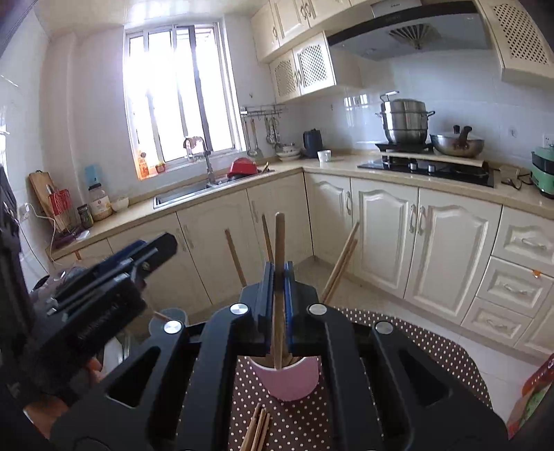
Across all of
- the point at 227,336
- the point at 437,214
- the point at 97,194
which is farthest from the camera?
the point at 97,194

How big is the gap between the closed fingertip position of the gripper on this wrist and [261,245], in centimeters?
129.1

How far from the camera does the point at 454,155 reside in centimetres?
71.8

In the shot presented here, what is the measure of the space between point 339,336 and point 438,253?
1.01m

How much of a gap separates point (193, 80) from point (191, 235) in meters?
1.50

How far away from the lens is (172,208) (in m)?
1.04

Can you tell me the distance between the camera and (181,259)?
1.12 metres

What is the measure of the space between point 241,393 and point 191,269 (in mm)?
1032

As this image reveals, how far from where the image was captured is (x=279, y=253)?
119 mm

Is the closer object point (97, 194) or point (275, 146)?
point (97, 194)

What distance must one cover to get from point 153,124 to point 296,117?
4.843 ft

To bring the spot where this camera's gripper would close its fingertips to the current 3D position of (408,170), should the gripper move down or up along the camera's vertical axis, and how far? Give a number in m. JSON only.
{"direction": "up", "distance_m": 0.268}

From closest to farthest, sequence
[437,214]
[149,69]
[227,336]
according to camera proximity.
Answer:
[227,336] < [437,214] < [149,69]

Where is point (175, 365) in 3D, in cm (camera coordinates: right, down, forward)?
(-3.2, 4.6, 4.9)

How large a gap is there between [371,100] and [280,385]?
1838 mm

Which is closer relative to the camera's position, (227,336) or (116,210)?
(227,336)

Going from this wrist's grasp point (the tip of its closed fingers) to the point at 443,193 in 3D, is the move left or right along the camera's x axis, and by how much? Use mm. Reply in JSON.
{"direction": "right", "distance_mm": 684}

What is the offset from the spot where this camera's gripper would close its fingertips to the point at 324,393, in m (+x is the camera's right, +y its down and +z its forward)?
(0.063, 0.210, 0.087)

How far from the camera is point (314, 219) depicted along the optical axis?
154.7 centimetres

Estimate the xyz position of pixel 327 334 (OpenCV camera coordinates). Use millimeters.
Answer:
(16, 40, 63)

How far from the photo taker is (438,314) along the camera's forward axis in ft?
2.65

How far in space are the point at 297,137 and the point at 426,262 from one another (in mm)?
1843

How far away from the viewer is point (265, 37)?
5.226 feet

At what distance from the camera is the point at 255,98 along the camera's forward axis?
6.387 feet

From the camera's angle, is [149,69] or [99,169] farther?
[149,69]

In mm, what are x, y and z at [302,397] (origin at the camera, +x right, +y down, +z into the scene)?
(34, 250, 217)

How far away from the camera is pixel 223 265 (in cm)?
127.7
